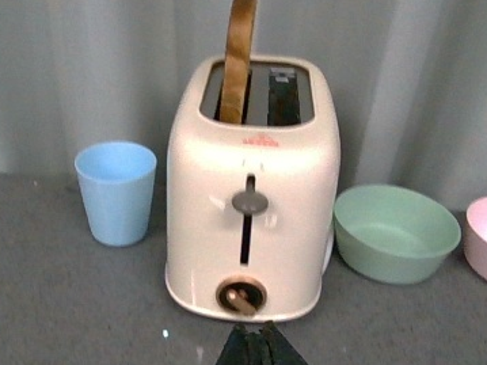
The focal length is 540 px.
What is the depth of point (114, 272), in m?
0.512
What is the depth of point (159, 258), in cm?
53.2
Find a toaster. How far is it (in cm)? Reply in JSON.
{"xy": [252, 185], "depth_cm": 36.6}
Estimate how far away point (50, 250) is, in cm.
53.9
